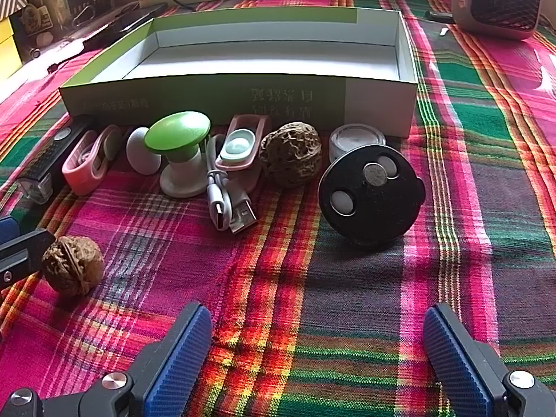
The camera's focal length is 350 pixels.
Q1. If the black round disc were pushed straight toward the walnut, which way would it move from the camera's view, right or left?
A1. left

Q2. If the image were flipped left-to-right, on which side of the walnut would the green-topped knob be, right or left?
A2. left

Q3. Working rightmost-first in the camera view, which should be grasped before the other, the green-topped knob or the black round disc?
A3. the black round disc

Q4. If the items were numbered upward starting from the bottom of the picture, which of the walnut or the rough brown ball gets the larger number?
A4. the rough brown ball

